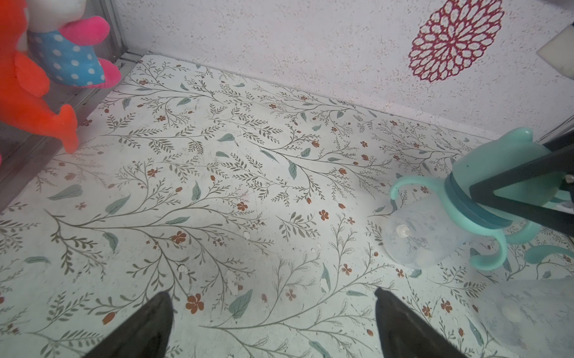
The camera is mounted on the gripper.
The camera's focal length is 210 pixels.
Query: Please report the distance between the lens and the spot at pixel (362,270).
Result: 295 mm
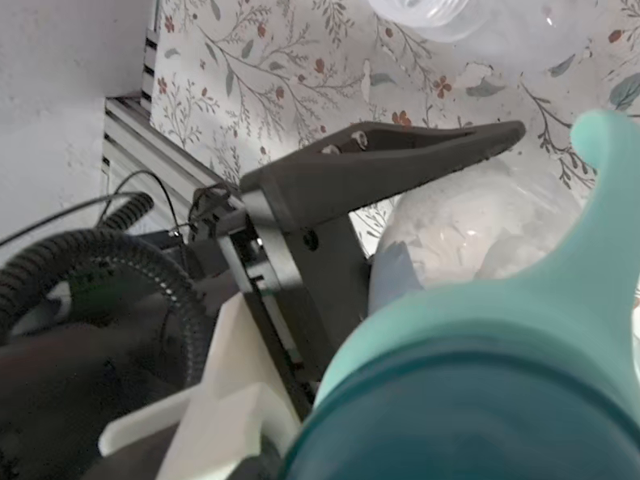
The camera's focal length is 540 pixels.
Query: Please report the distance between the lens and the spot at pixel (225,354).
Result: 171 mm
